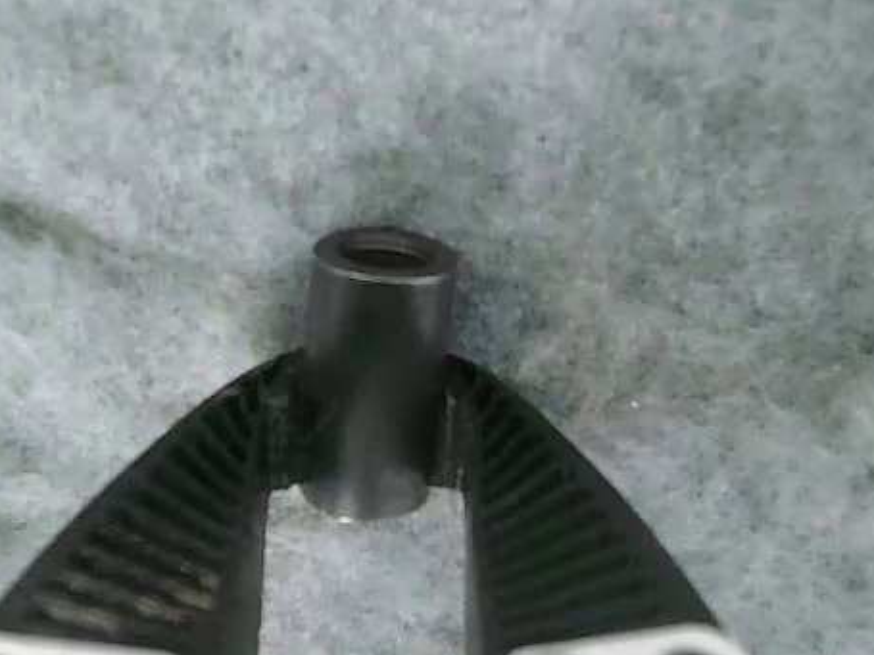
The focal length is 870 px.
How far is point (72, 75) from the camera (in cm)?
11.5
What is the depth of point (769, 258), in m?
0.121
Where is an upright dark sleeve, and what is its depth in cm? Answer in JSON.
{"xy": [377, 339], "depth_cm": 10.7}
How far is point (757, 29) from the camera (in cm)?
11.0
